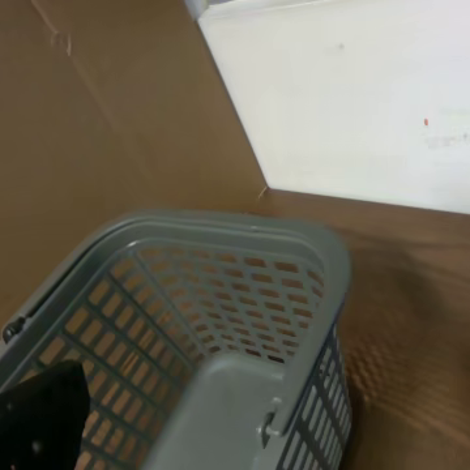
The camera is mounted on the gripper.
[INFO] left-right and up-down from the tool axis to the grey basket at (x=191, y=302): 11 cm to the left, 23 cm down.
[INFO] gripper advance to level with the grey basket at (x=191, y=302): 36 cm.
